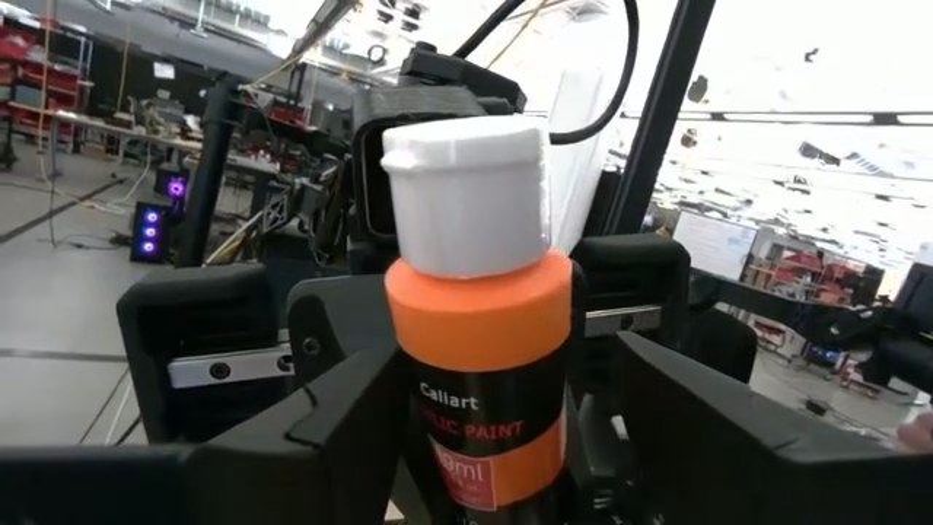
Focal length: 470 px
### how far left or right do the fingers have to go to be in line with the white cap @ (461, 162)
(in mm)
11 millimetres left

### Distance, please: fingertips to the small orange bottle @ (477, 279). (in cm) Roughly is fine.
4 centimetres

